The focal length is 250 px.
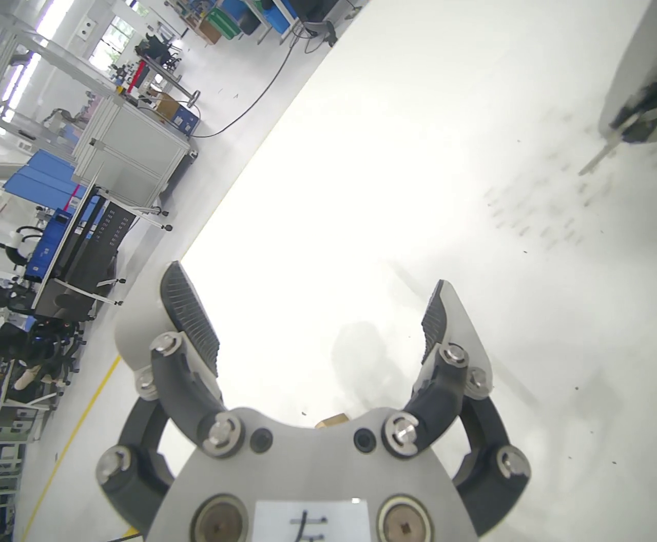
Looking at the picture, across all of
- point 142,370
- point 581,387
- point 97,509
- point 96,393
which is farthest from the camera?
point 96,393

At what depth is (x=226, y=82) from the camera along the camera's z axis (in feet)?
10.47

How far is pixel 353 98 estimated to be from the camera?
0.30m

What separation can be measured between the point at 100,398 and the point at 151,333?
3.57 meters

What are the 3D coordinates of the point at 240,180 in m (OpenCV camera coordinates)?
(-0.129, -0.151, 0.400)

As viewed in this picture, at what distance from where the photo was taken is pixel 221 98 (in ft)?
10.10

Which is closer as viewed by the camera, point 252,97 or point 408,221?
point 408,221

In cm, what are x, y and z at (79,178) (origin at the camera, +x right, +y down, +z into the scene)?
(-264.3, -103.7, 252.8)

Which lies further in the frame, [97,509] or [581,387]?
[97,509]

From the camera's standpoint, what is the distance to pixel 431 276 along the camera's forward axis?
0.606 feet

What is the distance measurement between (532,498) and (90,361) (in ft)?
14.27

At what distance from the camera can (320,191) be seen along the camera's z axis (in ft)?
0.93

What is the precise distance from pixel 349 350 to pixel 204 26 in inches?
282.74

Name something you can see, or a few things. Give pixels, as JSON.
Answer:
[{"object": "lock", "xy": [331, 422]}, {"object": "key", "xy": [595, 160]}]

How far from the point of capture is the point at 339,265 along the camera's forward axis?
23.7 cm

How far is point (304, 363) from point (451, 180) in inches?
7.98

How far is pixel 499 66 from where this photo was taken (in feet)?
0.65

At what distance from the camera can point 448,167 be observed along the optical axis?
0.660 feet
